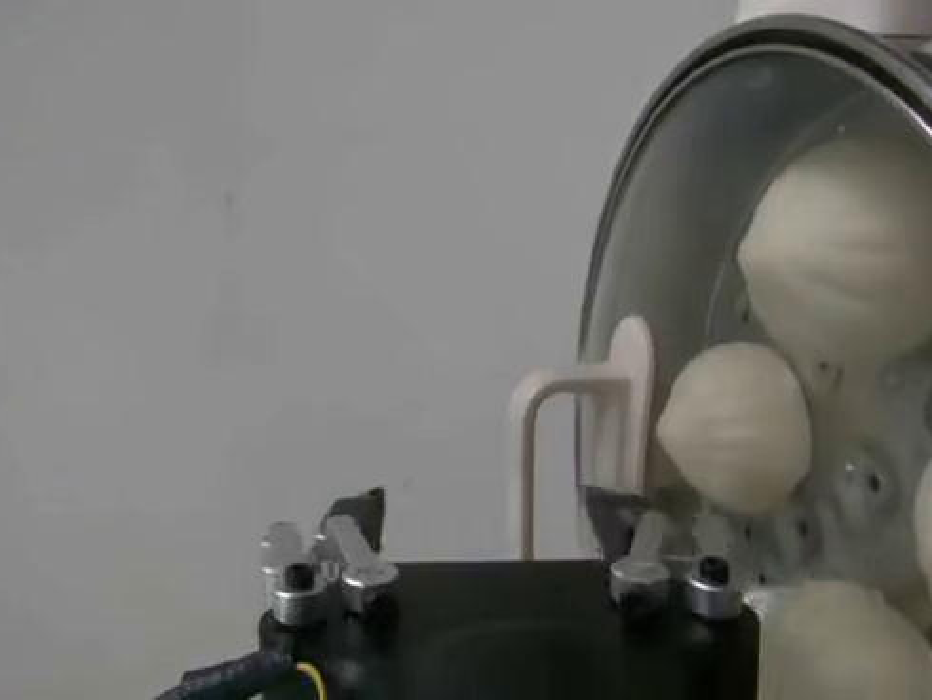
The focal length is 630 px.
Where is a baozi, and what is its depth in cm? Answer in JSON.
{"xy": [735, 434], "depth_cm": 26.4}
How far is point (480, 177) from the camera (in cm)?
49.1
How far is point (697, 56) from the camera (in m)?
0.213
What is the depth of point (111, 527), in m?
0.515
